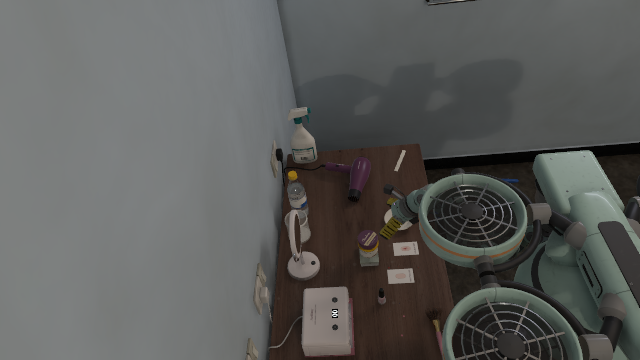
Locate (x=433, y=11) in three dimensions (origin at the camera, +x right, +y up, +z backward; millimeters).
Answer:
(540, 802, -2195)

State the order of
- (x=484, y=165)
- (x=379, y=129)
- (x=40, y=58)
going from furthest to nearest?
(x=484, y=165) → (x=379, y=129) → (x=40, y=58)

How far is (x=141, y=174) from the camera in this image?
0.713 meters

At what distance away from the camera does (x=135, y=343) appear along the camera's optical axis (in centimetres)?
65.7

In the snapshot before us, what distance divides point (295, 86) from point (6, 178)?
213.0 cm

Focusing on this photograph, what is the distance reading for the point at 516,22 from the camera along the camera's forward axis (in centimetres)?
223.0

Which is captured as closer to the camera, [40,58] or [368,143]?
[40,58]

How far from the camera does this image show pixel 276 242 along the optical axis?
1.725 metres

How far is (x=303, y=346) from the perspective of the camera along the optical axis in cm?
133.8

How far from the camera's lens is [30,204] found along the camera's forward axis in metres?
0.472

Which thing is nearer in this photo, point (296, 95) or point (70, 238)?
point (70, 238)

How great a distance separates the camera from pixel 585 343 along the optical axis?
2.725 ft

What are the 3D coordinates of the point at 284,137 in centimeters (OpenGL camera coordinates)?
(-16.1, 19.3, -209.2)

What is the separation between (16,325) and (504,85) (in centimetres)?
250.0

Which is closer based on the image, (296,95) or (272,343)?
(272,343)

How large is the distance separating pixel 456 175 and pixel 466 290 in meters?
1.365

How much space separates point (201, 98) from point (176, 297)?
0.438 meters

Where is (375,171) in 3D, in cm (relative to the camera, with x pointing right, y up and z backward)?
(22.9, 3.5, -190.5)

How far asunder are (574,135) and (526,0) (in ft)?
3.209

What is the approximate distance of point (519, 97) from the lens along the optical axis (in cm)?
254.0

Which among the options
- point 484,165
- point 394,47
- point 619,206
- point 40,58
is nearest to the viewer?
point 40,58

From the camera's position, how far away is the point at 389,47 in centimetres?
233.2

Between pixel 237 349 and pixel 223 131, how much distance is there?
0.542 meters
